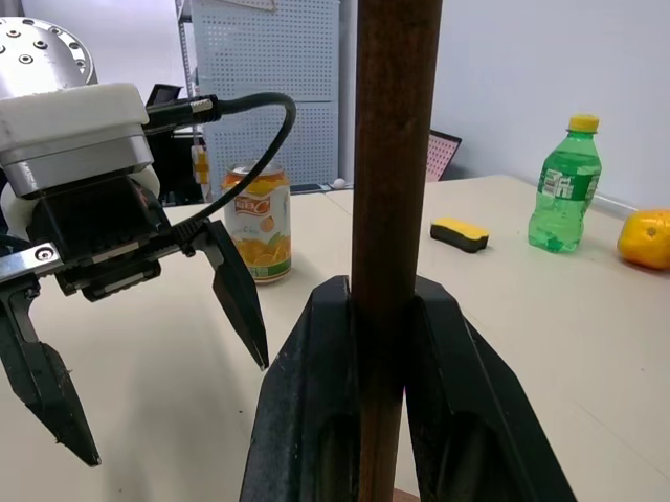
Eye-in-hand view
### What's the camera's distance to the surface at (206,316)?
Approximately 35.4 centimeters

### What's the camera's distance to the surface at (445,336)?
Approximately 6.9 centimeters

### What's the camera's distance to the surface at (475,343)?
Approximately 6.9 centimeters

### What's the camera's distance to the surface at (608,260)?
Approximately 49.4 centimeters

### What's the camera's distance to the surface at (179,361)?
Approximately 30.3 centimeters

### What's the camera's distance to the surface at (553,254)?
Approximately 50.4 centimeters

